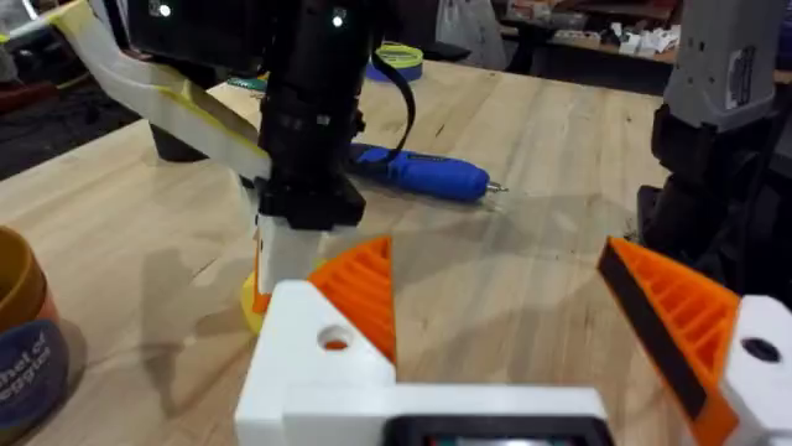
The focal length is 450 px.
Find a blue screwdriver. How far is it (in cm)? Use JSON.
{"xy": [447, 179], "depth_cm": 50.9}
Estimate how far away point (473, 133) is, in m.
0.693
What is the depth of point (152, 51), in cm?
22.9
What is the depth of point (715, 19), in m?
0.315
